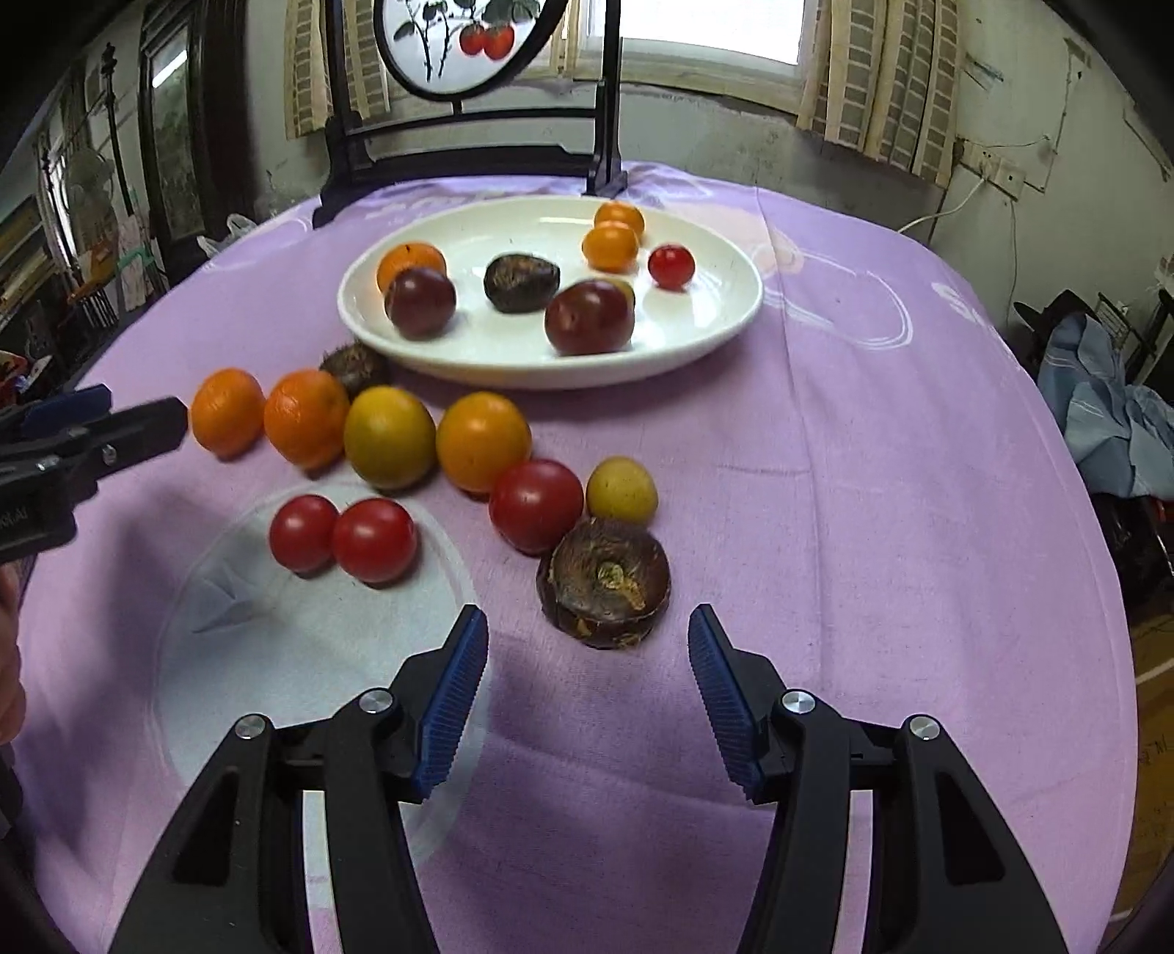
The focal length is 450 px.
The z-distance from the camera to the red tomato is 14.5 centimetres.
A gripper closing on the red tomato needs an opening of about 3.0 centimetres.
